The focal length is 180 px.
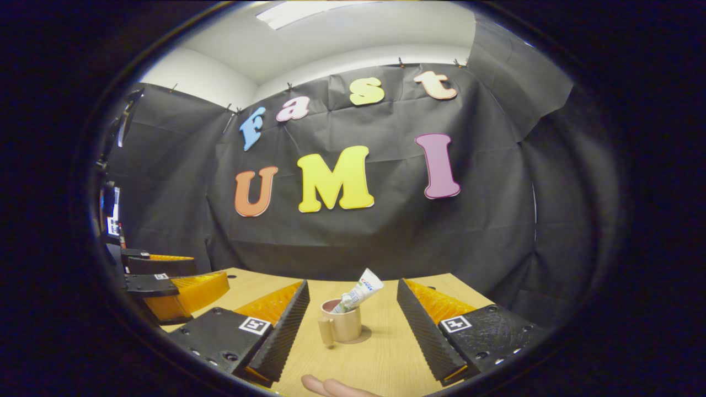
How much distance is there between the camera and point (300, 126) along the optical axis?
3.029ft

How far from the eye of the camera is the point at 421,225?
2.181 ft

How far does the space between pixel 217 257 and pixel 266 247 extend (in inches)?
21.92

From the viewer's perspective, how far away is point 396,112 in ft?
2.54

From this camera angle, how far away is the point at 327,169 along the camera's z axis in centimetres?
83.5

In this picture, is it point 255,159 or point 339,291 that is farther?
point 255,159

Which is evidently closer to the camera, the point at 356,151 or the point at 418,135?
the point at 418,135

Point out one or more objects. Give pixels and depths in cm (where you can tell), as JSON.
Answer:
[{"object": "toothpaste", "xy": [359, 291]}, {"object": "thin round coaster", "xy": [363, 334], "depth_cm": 30.1}, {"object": "cup", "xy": [342, 325]}, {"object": "table", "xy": [380, 359]}]

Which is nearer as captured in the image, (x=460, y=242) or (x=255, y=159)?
(x=460, y=242)

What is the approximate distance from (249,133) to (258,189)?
0.57 meters

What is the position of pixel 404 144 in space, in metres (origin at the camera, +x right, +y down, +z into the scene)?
(0.225, -0.294, 0.726)

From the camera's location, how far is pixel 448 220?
62.9 centimetres

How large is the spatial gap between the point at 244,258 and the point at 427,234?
3.192 feet

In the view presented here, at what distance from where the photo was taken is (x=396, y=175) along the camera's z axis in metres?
0.72

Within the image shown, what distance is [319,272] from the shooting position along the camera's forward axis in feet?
2.45

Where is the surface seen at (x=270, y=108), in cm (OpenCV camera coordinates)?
(-63.2, -81.1, 105.3)

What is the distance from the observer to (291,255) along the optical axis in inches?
30.57

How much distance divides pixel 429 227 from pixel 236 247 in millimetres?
1046
